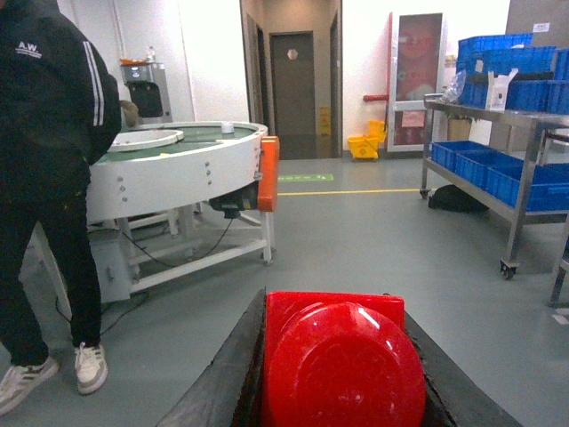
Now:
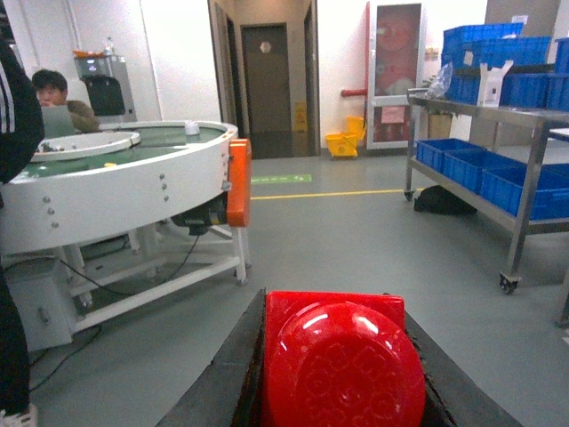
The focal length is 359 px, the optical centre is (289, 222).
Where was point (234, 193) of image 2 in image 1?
[264, 182]
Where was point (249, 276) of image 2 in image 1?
[274, 258]
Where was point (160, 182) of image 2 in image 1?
[205, 169]
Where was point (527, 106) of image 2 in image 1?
[529, 109]
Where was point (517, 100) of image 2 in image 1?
[521, 105]
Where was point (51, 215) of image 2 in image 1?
[122, 191]
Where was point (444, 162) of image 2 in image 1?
[456, 161]
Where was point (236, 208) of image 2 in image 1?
[266, 195]
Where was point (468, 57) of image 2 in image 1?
[479, 65]
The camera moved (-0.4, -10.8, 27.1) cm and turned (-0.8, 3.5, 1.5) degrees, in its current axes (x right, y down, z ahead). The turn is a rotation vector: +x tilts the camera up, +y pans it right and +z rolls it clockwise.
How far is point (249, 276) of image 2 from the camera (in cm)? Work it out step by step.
In image 1: (274, 258)
Lens distortion: small
Without the rotation = (274, 258) rotated by (0.8, -3.5, -1.5) degrees = (253, 254)
Shift in y = 254 - 276 = -22 px
Pixels from centre = 254 - 222 = 32 px
Depth = (focal length × move down - pixels from centre × move ahead) / shift = (359 × (-10.8) - 32 × 27.1) / (-22) = (-3877.2 - 867.2) / (-22) = -4744.4 / (-22) = 215.7 cm
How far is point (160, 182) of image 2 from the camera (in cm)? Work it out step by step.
In image 1: (205, 169)
Lens distortion: small
Without the rotation = (205, 169) rotated by (0.8, -3.5, -1.5) degrees = (180, 165)
Shift in x = 180 - 160 = 20 px
Pixels from centre = 180 - 289 = -109 px
Depth = (focal length × move right - pixels from centre × move ahead) / shift = (359 × (-0.4) - (-109) × 27.1) / 20 = (-143.6 - (-2953.9)) / 20 = 2810.3 / 20 = 140.5 cm
